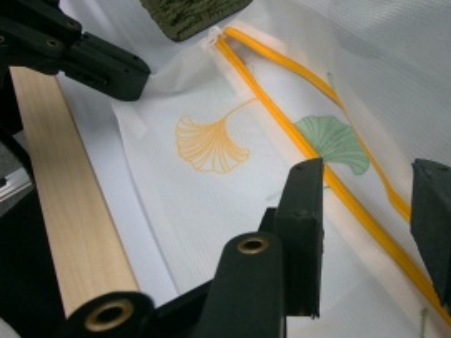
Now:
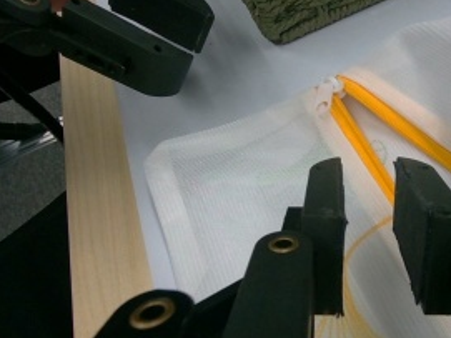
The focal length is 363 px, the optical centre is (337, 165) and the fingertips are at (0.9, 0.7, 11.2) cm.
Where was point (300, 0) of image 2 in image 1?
[186, 9]
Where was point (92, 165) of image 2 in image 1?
[55, 158]
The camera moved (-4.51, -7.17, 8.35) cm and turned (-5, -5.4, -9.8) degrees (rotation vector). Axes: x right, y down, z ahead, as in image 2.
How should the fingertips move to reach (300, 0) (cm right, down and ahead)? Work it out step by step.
Same point in image 1: (186, 9)
Lens distortion: small
Without the rotation = (186, 9) rotated by (5, 5.4, 9.8) degrees = (250, -46)
Shift in x = 250 - 300 = -50 px
Pixels from centre = 250 - 337 = -87 px
Depth = (focal length * move right - pixels from centre * move ahead) / shift = (363 * (-4.51) - (-87) * 8.35) / (-50) = (-1637.13 - (-726.45)) / (-50) = -910.68 / (-50) = 18.2 cm
Right of the camera = (x - centre x) * depth / focal length = (300 - 337) * 18.2 / 363 = -1.9 cm
Down from the camera = (y - centre y) * depth / focal length = (0 - 165) * 18.2 / 363 = -8.3 cm
Offset = (right, down, depth) - fingertips = (-1.9, -8.3, 18.2) - (0.9, 0.7, 11.2) = (-2.8, -9.0, 7.0) cm
If I closed now, would that point be between the fingertips? no
